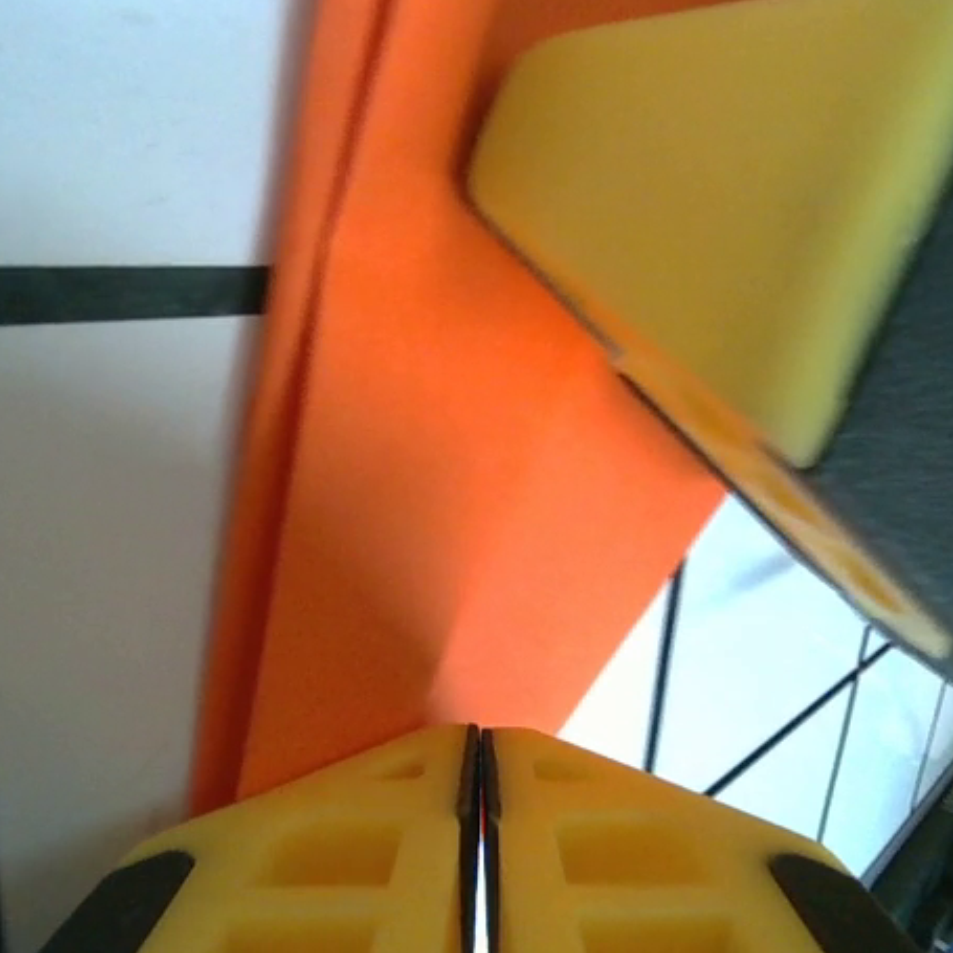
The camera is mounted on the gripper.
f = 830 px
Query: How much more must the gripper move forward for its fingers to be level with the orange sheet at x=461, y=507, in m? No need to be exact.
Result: It's 0.01 meters.
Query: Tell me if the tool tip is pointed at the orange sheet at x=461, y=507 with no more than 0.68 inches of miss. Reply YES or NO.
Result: NO
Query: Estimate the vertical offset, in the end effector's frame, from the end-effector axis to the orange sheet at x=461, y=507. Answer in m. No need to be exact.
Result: Move the gripper 0.03 meters up.
